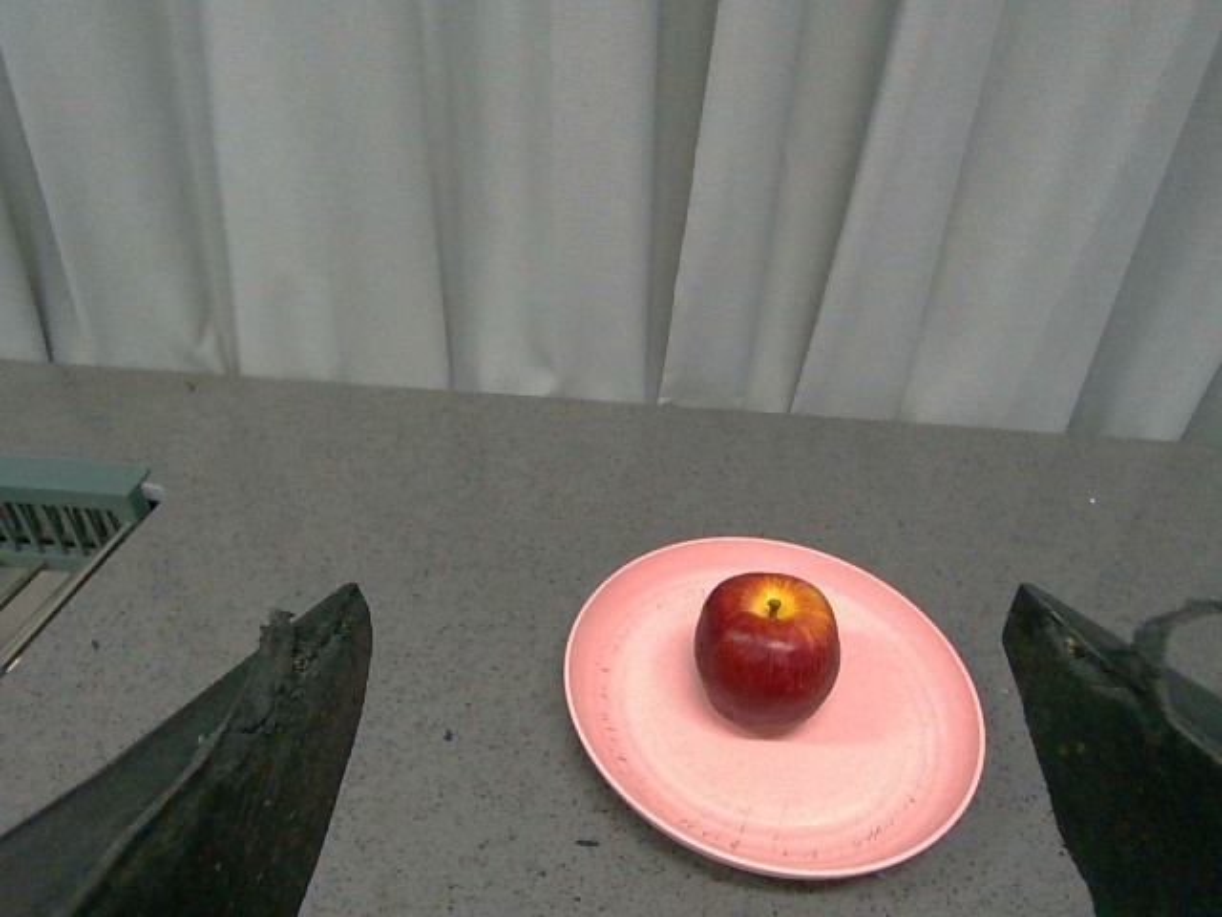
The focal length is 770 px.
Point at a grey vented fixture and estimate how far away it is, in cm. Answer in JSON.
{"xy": [69, 511], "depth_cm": 59.8}
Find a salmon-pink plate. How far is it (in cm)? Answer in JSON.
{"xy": [842, 797], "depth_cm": 38.6}
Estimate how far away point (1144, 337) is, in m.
0.688
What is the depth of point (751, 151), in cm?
59.4
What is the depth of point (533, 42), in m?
0.568
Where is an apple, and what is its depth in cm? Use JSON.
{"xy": [766, 644], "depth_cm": 38.0}
